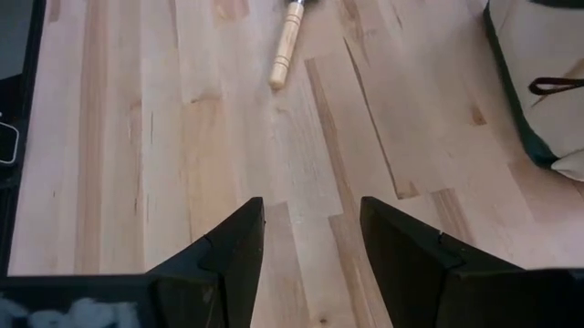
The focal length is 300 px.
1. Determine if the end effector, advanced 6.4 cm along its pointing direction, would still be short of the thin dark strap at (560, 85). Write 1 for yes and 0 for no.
1
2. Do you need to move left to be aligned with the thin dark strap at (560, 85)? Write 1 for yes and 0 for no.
0
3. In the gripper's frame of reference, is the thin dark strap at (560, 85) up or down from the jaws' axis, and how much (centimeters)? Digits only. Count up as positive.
3.6
